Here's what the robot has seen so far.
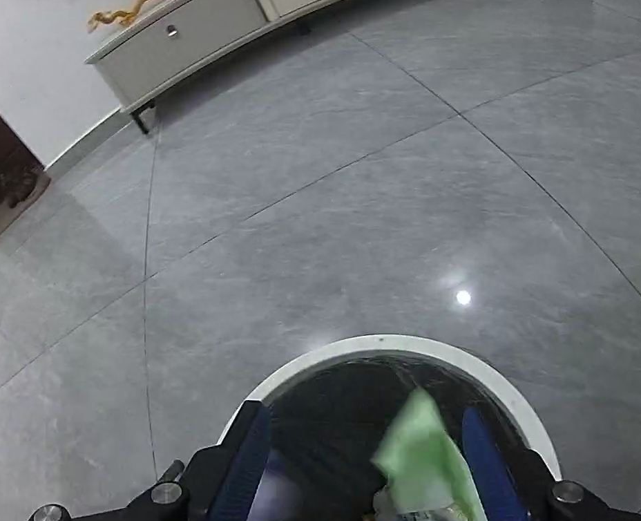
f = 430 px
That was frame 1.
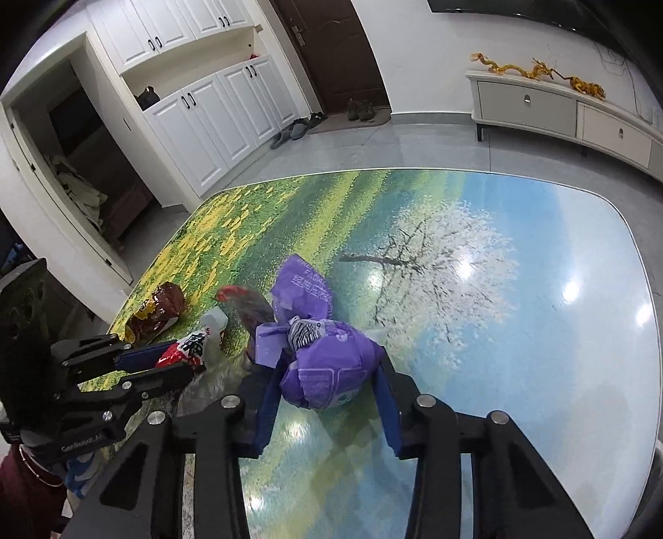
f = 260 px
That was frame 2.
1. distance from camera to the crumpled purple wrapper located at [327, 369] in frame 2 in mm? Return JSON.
{"result_mm": 96}
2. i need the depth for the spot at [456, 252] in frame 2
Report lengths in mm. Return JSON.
{"result_mm": 150}
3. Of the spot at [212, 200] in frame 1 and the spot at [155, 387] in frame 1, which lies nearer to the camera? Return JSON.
{"result": "spot at [155, 387] in frame 1"}
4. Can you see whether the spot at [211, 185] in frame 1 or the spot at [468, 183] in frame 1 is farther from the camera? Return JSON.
{"result": "spot at [211, 185] in frame 1"}
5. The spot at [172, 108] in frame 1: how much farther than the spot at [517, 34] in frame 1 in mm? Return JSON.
{"result_mm": 563}
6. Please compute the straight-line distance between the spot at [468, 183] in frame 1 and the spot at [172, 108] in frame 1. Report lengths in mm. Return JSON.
{"result_mm": 1338}
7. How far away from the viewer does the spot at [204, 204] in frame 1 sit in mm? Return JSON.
{"result_mm": 1032}
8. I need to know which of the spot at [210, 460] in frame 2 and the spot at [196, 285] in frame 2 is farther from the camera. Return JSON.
{"result": "spot at [196, 285] in frame 2"}
